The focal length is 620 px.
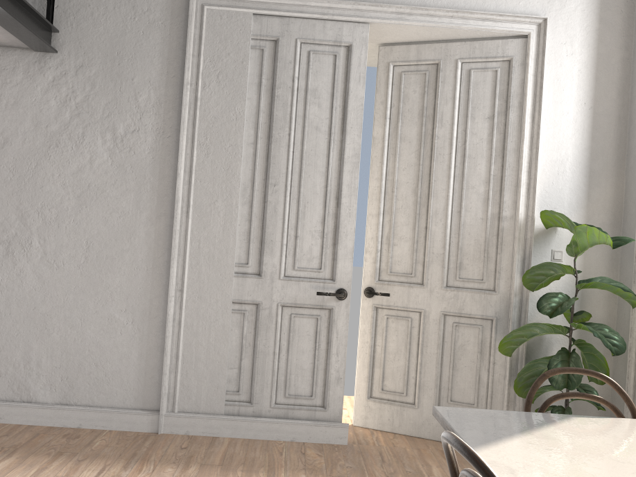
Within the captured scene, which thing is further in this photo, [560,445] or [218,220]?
[218,220]

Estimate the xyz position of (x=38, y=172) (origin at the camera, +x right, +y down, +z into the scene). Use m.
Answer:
(-1.84, -0.44, 4.03)

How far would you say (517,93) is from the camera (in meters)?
4.18

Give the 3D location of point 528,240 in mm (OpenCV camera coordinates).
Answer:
(1400, 12, 4121)

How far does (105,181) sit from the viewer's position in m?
4.05

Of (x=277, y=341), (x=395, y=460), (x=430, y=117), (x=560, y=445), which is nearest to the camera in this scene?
(x=560, y=445)

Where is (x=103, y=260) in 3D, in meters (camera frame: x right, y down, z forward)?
(-1.42, 0.14, 4.04)

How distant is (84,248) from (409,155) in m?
2.34

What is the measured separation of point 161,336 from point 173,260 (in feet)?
1.68

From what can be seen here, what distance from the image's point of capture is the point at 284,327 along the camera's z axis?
13.5 ft

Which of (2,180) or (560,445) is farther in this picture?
(2,180)

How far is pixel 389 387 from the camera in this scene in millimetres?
4445

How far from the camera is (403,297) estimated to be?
14.5 feet

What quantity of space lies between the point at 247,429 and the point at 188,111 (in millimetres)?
2131

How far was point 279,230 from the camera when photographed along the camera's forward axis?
410 cm

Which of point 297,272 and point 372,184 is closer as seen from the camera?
point 297,272

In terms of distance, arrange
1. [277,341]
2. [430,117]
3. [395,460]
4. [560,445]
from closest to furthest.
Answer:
[560,445], [395,460], [277,341], [430,117]

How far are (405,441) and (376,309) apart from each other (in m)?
0.93

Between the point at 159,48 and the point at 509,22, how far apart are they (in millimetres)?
2342

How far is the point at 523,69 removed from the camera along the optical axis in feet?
13.7

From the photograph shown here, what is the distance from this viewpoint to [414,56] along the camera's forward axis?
14.6 ft

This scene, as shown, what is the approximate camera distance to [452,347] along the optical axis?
4287 millimetres

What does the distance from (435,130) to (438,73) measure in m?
0.41
